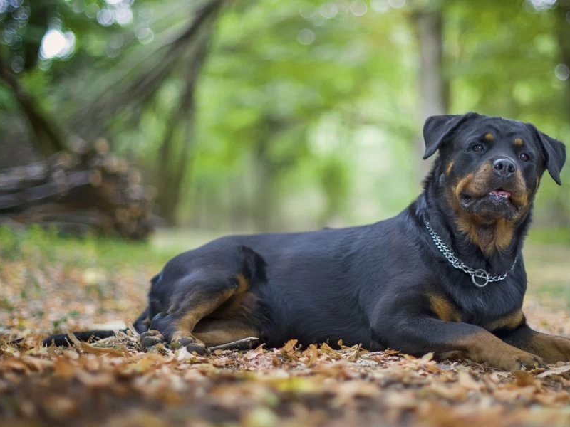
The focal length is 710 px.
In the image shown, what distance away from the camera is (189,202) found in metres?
30.0

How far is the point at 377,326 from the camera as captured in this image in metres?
4.40

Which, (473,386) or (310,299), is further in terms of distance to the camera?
(310,299)

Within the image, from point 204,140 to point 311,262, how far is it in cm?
2045

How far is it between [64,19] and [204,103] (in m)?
10.1

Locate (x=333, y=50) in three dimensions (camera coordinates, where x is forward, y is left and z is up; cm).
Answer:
(2022, -140, 466)

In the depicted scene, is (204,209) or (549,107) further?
(204,209)

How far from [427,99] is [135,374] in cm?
1344

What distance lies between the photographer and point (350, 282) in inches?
191

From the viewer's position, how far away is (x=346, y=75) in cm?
2312

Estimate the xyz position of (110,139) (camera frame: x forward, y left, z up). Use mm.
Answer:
(15313, 3678, 1572)

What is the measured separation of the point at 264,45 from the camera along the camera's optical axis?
2218 cm

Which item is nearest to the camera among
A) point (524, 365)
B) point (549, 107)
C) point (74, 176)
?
point (524, 365)

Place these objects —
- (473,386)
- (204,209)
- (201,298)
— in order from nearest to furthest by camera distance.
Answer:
(473,386), (201,298), (204,209)

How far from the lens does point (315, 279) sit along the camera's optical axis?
4.99 m

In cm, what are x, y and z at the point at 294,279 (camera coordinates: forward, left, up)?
(504, -7, -47)

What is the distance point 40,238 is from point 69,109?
4261 mm

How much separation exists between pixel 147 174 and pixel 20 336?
19566 mm

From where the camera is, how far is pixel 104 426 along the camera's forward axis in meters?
2.39

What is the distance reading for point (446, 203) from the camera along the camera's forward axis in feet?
15.4

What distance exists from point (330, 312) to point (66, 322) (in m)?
2.81

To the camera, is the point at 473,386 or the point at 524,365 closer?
the point at 473,386

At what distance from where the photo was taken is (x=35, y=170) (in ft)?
42.4
